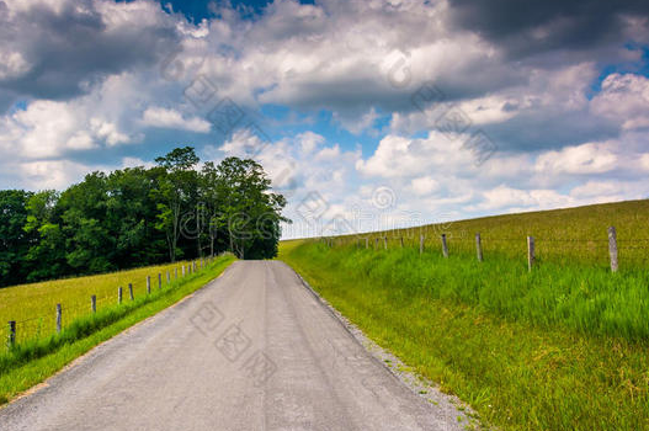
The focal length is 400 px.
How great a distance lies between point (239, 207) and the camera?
6247 centimetres

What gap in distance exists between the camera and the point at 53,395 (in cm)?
634

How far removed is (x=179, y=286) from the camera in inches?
886

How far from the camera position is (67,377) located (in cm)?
731

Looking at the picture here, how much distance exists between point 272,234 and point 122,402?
6732 cm

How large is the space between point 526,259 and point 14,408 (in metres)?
12.7

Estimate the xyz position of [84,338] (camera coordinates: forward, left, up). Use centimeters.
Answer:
(1108, 665, -340)

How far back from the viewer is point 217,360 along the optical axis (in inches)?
310

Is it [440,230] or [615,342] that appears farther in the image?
[440,230]

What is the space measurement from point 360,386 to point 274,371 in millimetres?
1648

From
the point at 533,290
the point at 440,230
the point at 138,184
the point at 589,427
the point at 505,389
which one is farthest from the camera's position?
the point at 138,184

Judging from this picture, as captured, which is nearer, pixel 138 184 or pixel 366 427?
pixel 366 427

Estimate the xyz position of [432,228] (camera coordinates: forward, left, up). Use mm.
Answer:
(48599, -13147, -1603)

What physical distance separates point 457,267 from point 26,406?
11.7 meters

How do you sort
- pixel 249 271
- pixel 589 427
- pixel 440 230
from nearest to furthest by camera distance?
pixel 589 427 → pixel 249 271 → pixel 440 230

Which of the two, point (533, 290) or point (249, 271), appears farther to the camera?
point (249, 271)

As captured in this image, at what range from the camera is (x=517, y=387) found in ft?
19.7

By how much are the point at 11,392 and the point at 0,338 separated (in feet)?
24.7

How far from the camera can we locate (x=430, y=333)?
9.60 metres

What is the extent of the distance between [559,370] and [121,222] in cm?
6155

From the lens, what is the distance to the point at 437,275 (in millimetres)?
13897

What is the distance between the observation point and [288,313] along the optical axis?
1290 centimetres

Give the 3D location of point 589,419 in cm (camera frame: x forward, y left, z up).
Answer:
(493, -325, -250)
